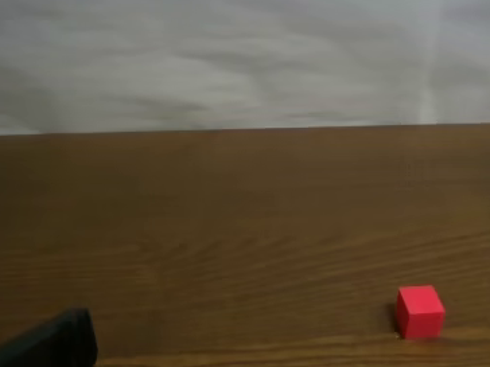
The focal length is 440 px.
Estimate the distance from the fingertips to the red cube located at 420,312. In cm, please. Format: JSON
Answer: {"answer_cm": 23.1}
